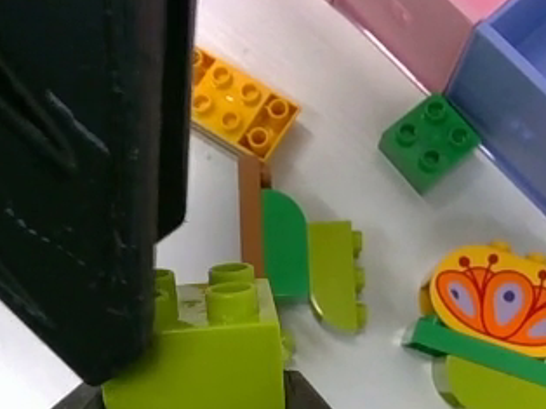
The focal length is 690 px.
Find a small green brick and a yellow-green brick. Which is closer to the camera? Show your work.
Small green brick: at (430, 140), depth ~ 30.6 cm
Yellow-green brick: at (209, 369), depth ~ 11.7 cm
Comparison: 11.7 < 30.6
Closer to the camera: yellow-green brick
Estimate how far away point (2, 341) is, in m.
0.333
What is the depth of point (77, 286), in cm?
10.2
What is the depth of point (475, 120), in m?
0.309
